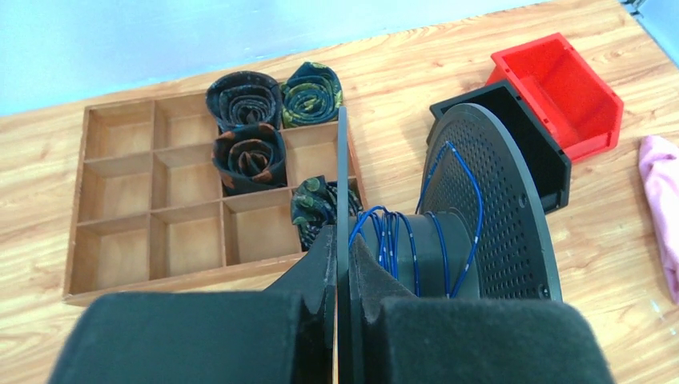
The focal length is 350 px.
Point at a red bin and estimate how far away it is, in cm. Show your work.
Pixel: (573, 102)
Opposite edges: (511, 48), (617, 143)
Span in pixels = sqrt((617 - 511)**2 + (143 - 48)**2) = 142 px
Real span ~ 19.7 cm
Distance from the camera = focal length * real span / span in pixels = 350 * 19.7 / 142 = 48.6 cm
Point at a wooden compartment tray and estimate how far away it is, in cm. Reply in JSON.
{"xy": [168, 236], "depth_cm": 43.9}
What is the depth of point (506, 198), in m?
0.131
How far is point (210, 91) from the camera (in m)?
0.454
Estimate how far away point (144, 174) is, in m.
0.472
